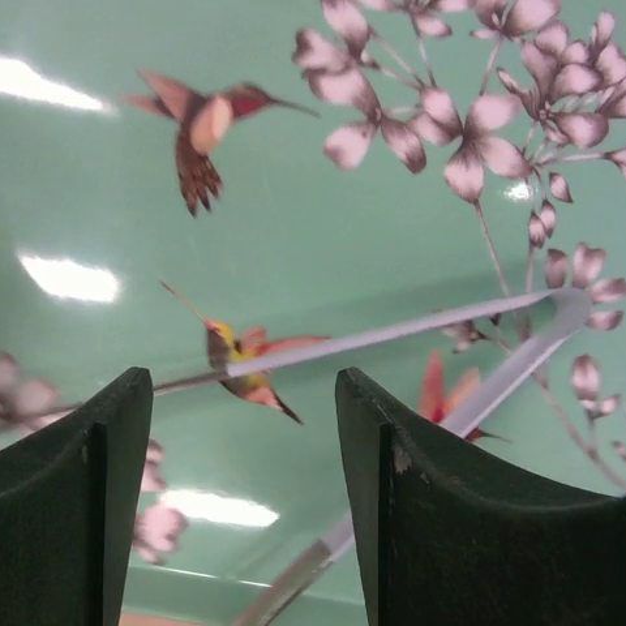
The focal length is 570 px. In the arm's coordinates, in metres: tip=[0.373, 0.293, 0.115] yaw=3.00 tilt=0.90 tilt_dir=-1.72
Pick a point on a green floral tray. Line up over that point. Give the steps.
Green floral tray: at (444, 150)
Spot straight below the gripper: (244, 357)
Gap right in the picture ≈ 0.086 m
Gap up in the picture ≈ 0.089 m
Picture right, in the arm's axes = (cos(yaw), sin(yaw)) = (cos(3.00), sin(3.00)) = (-0.990, 0.141)
Picture up, in the arm's axes = (-sin(yaw), cos(yaw)) = (-0.141, -0.990)
Move = gap right × picture right + gap up × picture up = 0.086 × (-0.990, 0.141) + 0.089 × (-0.141, -0.990) = (-0.098, -0.076) m
Goal = tip + move = (0.373, 0.293) + (-0.098, -0.076) = (0.275, 0.217) m
Length of the move = √((-0.098)² + (-0.076)²) = 0.124 m
Already lined up (within 0.02 m)? 0.124 ≥ 0.02, so no
